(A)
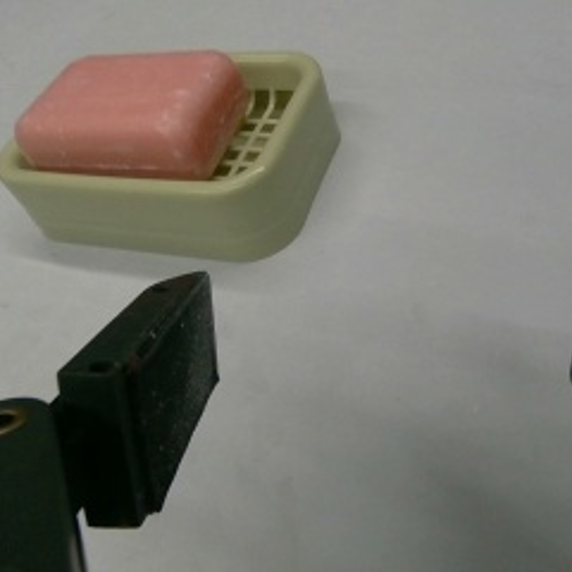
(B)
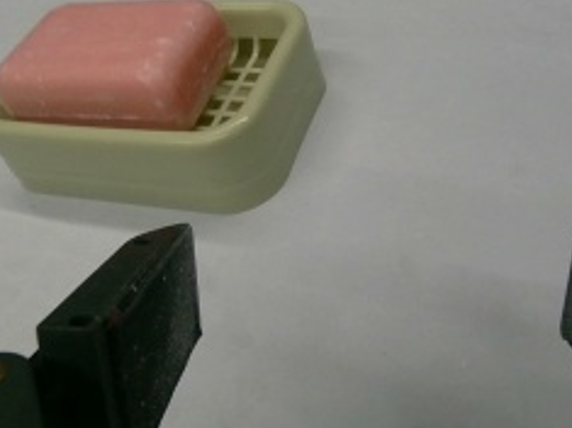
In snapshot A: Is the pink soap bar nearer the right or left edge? Left.
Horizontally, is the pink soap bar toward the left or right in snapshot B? Left.
